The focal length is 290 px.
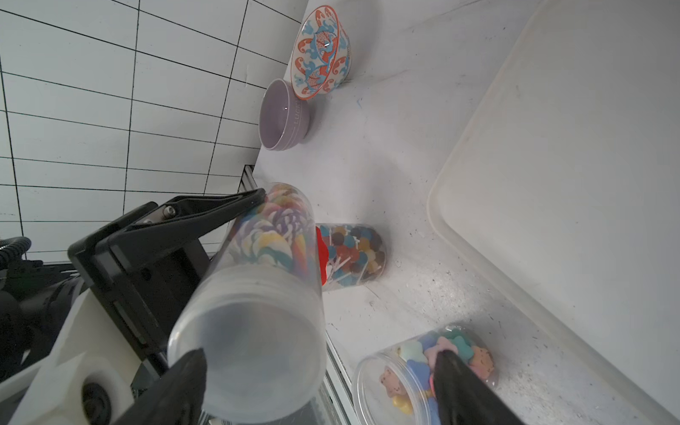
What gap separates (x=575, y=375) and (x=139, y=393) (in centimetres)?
30.3

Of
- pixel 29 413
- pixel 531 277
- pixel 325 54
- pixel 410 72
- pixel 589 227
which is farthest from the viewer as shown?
pixel 325 54

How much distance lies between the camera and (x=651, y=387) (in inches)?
7.88

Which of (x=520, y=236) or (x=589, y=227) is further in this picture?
(x=520, y=236)

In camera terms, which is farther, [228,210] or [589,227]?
[589,227]

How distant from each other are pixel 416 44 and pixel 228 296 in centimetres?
35.2

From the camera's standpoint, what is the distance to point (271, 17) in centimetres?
54.6

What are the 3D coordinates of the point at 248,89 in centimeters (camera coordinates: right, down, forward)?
(-20.4, -25.3, 60.7)

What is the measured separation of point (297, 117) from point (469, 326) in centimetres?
35.6

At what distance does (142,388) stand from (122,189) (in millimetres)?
569

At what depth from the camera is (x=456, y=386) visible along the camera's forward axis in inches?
3.35

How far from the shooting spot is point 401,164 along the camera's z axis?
0.356 m

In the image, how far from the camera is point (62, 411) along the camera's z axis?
0.087 metres

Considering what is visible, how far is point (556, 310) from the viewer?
0.782 feet

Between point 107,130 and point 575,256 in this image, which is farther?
point 107,130

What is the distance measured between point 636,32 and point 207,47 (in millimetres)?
580

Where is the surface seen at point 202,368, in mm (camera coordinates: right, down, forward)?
(-45, 47, 92)

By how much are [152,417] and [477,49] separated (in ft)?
1.131

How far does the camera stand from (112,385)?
0.374 feet

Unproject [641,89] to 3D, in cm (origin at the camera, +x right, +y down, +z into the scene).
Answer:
(19.9, -7.6, 20.3)

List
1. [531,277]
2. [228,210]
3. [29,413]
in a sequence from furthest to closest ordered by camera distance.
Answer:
[531,277] → [228,210] → [29,413]

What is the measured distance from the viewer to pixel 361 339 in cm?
40.4

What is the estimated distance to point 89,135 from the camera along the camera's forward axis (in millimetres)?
496
